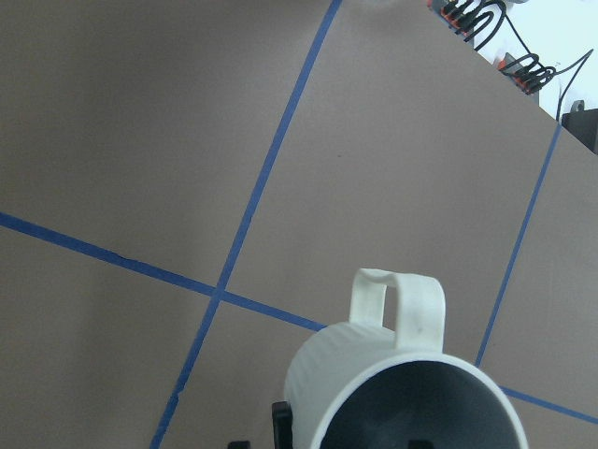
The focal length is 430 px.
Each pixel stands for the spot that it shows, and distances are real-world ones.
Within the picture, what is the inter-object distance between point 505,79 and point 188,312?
512mm

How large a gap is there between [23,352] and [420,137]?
467 millimetres

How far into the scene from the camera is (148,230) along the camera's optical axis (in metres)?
0.40

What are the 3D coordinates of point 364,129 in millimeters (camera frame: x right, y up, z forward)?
(75, 111, 497)

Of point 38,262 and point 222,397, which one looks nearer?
point 38,262

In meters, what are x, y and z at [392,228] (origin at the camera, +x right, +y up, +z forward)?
(0.113, -0.002, 0.525)

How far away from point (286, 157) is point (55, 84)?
216mm

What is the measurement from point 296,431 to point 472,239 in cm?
47.2

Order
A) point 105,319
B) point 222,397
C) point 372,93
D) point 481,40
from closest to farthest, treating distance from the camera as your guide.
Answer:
1. point 105,319
2. point 222,397
3. point 372,93
4. point 481,40

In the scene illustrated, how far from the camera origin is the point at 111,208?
0.38 metres

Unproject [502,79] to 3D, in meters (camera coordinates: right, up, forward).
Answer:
(0.276, 0.200, 0.590)

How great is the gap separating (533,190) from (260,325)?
1.485 feet

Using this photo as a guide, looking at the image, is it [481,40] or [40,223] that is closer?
[40,223]

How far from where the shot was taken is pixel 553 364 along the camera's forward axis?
68.8 cm

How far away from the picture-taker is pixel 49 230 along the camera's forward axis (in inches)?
14.31

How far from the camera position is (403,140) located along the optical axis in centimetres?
52.2

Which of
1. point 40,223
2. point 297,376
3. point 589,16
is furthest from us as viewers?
point 589,16

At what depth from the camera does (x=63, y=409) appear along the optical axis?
37.7 cm

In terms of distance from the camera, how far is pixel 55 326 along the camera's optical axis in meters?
0.37

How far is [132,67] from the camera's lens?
383mm

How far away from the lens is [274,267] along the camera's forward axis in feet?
1.50

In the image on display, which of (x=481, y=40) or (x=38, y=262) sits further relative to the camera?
(x=481, y=40)

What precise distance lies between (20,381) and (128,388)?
8.8 centimetres
